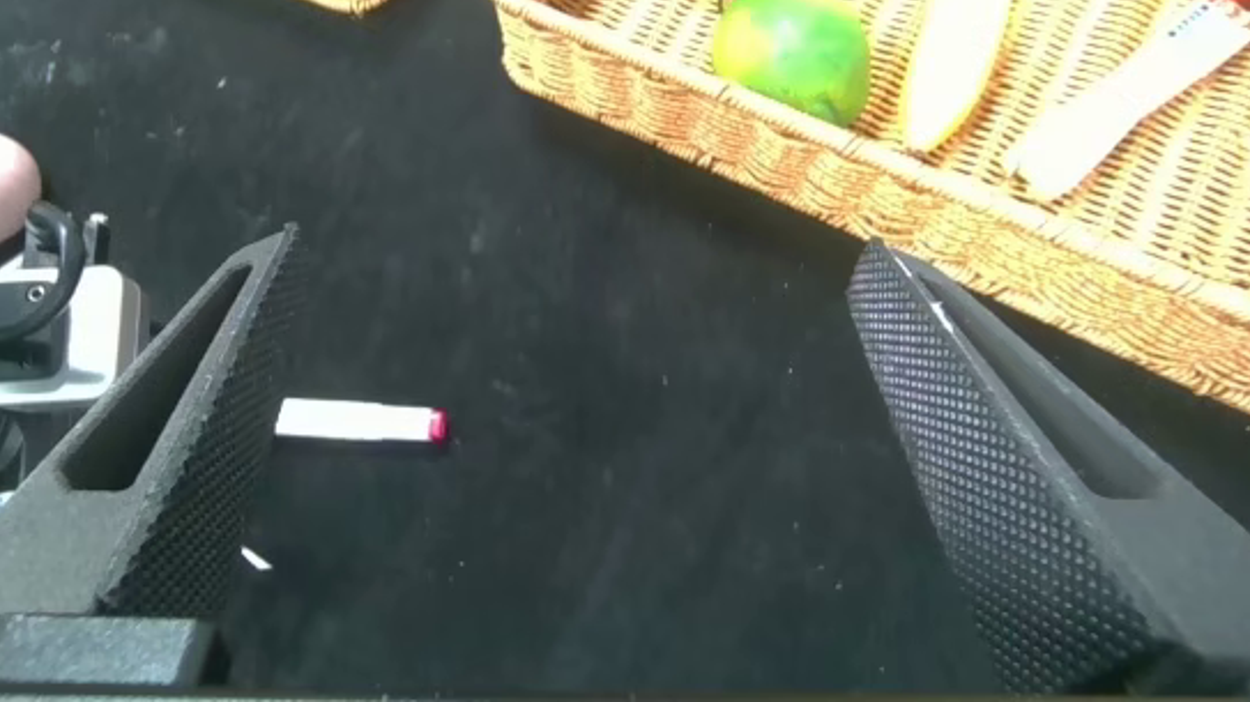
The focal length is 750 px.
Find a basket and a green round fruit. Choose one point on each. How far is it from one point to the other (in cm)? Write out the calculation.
Basket: pixel (1131, 261), depth ≈ 26.2 cm
Green round fruit: pixel (793, 49), depth ≈ 31.0 cm
Gap across the image ≈ 13.7 cm
Depth gap = 31.0 − 26.2 = 4.8 cm
Total distance = √(gap across the image² + depth gap²) = √(13.7² + 4.8²) = 14.5 cm
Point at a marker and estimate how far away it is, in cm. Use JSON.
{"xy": [311, 417], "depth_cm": 34.7}
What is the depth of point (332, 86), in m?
0.422
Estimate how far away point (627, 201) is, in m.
0.372
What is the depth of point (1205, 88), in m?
0.344
